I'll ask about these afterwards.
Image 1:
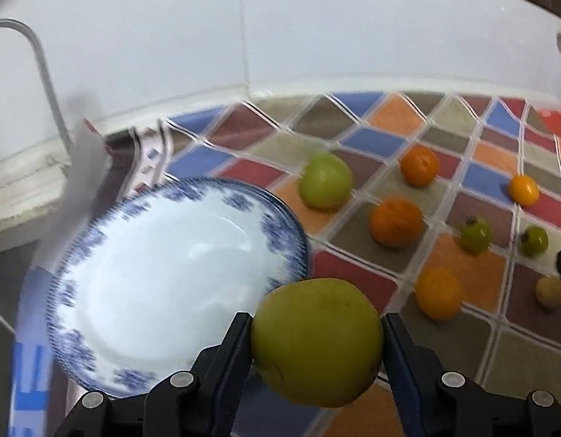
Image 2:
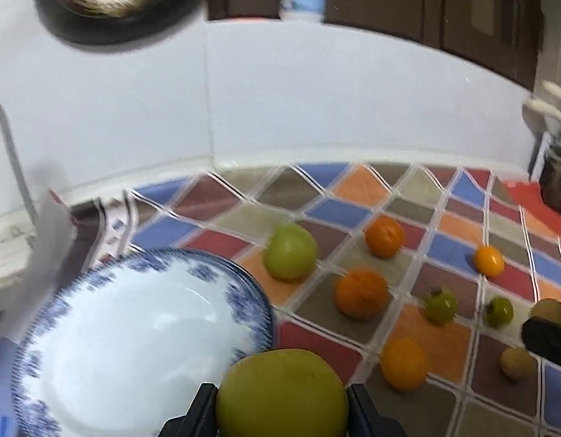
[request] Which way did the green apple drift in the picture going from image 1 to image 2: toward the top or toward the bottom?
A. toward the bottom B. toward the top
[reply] A. toward the bottom
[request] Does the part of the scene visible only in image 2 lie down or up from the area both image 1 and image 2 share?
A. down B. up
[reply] B. up
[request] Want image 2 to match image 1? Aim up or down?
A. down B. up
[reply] A. down
